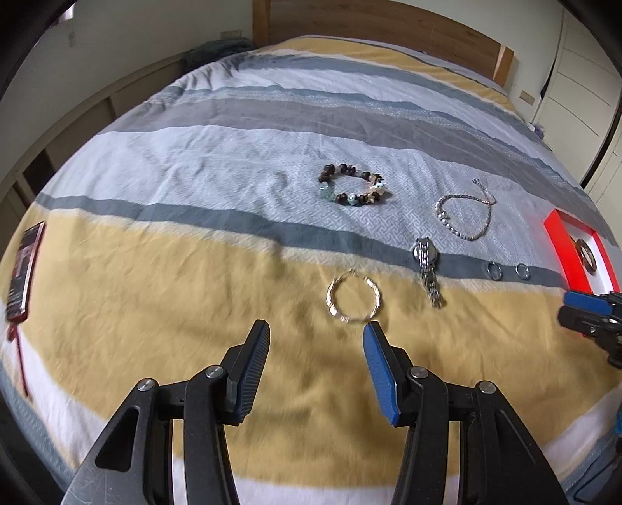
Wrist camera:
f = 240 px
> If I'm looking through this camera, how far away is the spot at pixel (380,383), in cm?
Roughly 7.5cm from the viewpoint.
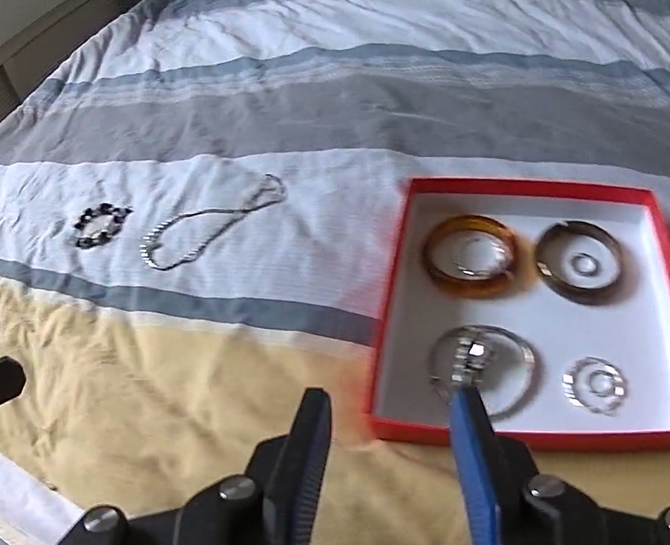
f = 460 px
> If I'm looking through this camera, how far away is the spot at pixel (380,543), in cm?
Roughly 22.6cm from the viewpoint.
